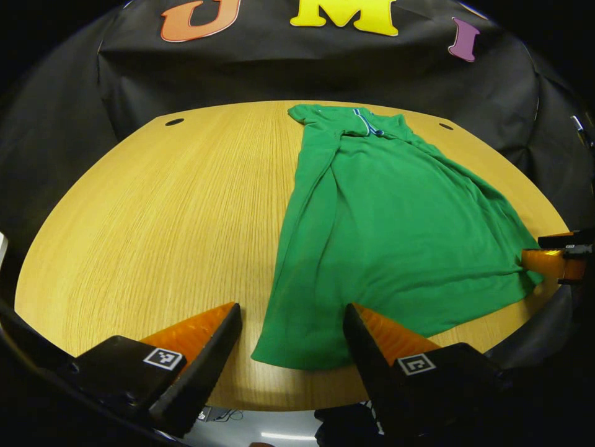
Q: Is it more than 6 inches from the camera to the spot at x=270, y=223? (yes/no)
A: Yes.
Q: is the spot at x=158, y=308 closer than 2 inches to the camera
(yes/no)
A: No.
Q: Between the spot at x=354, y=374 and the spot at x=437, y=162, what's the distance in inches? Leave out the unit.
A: 13.4
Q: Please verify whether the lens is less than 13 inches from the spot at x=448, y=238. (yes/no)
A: Yes.
